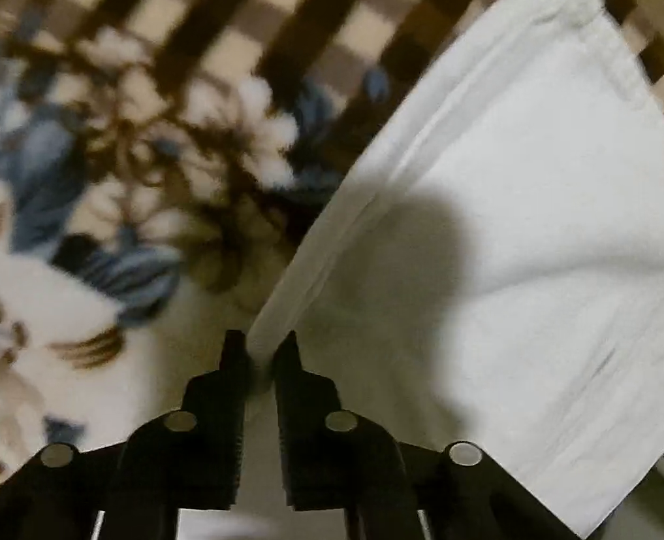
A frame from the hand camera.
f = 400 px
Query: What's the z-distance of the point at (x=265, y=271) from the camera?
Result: It's roughly 4.4 inches from the lens.
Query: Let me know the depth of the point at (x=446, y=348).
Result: 5.2 inches, roughly.
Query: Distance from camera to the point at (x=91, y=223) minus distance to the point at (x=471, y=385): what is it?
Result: -1.3 inches.
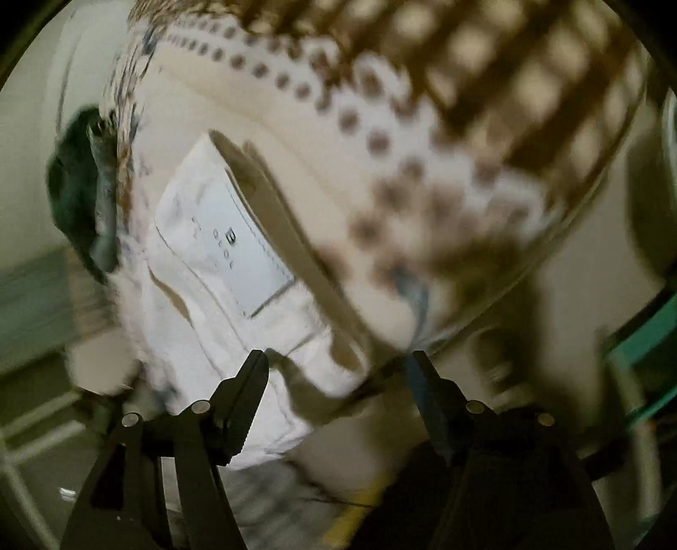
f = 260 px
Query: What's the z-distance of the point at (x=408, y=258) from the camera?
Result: It's roughly 4.0 inches from the lens.
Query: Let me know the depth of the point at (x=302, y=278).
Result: 4.3 inches, roughly.
